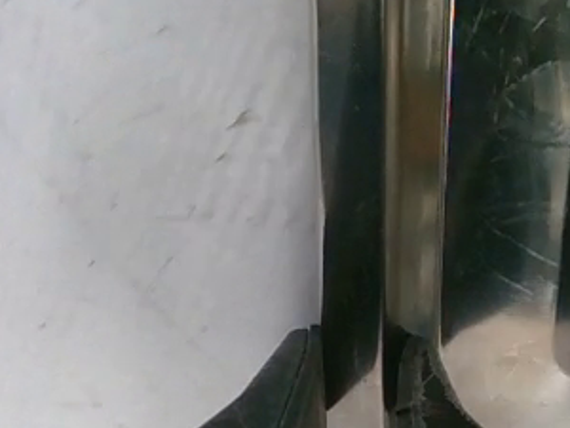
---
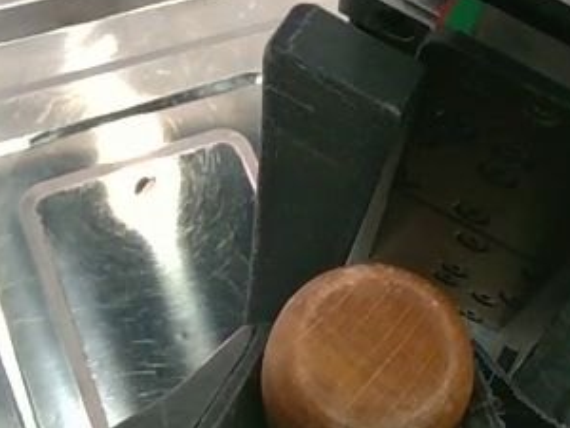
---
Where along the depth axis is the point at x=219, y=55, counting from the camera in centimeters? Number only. 35.9
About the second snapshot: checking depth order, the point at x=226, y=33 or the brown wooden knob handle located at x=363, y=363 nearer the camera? brown wooden knob handle located at x=363, y=363
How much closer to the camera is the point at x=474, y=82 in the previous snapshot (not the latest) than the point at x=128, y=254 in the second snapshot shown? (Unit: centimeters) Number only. 19.0
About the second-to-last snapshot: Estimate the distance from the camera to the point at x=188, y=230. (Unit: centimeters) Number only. 15.0
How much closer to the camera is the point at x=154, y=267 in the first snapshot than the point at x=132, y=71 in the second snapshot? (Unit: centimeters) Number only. 19.8
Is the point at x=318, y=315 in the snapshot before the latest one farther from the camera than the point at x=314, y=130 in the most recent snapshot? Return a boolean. True
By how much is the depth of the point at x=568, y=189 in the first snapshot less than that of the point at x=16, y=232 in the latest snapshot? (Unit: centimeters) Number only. 18.8
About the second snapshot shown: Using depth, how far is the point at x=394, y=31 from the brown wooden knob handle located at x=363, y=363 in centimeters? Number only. 5.4
